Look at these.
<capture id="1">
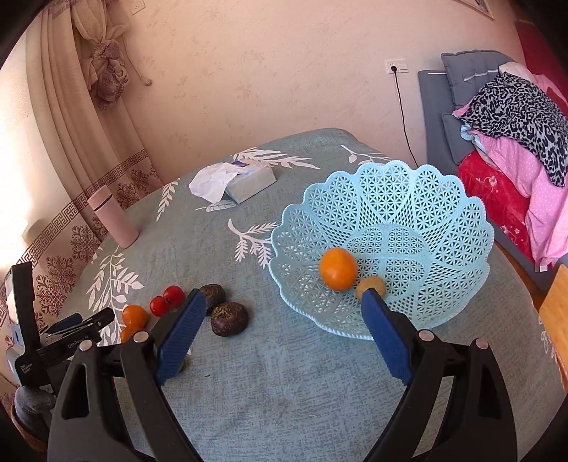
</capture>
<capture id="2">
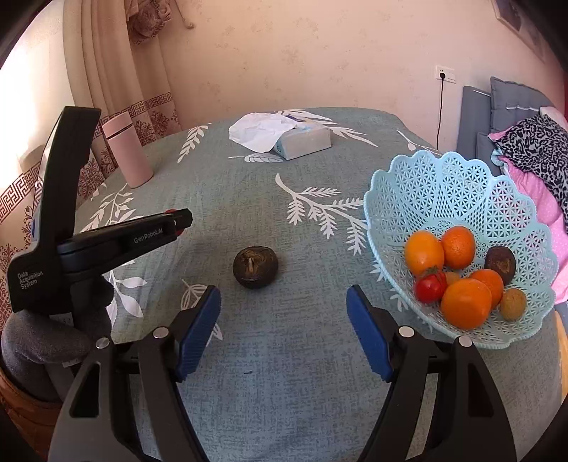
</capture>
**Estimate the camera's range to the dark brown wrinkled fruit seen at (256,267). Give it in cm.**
~17.6 cm.

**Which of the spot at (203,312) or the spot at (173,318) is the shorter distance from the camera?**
The spot at (203,312).

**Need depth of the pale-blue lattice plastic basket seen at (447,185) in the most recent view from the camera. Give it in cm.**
~19.7 cm.

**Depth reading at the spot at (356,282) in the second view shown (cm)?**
~17.3 cm.

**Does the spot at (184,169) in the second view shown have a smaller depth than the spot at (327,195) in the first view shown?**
No.

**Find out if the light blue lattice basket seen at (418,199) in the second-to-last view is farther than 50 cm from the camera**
No.

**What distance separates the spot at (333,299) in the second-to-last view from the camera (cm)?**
~19.4 cm.

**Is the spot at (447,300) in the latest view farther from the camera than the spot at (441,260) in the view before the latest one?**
No.

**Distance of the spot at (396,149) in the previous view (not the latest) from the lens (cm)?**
~120.9 cm.

